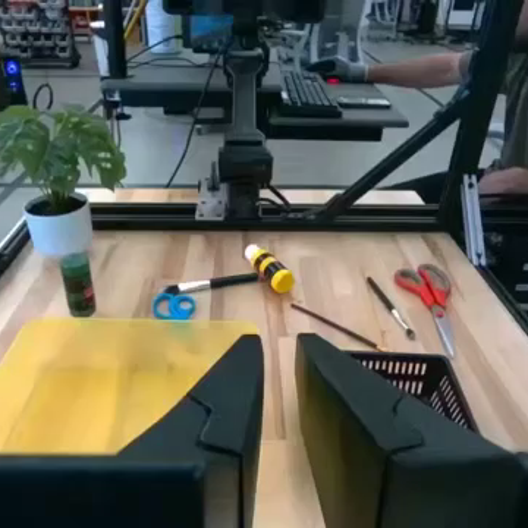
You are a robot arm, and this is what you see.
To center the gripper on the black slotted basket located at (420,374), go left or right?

right

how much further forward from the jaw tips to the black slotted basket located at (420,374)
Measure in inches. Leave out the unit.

13.1

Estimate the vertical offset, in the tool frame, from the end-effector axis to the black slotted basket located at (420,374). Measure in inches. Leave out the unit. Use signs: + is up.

-8.6

